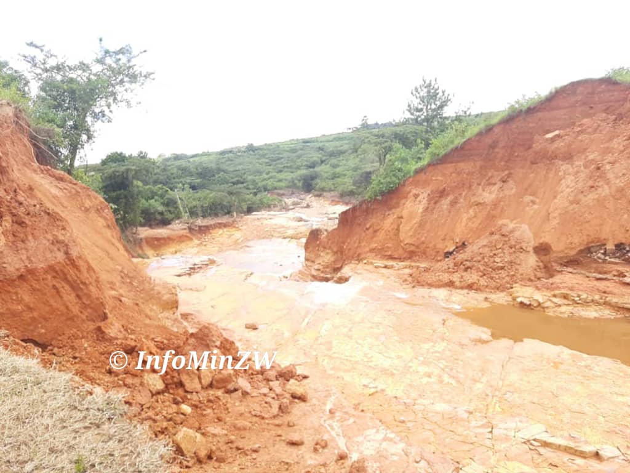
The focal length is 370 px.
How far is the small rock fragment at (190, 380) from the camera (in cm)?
368.2
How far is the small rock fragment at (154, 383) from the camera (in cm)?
341.4
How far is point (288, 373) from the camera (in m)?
4.652
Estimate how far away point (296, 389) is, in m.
4.223
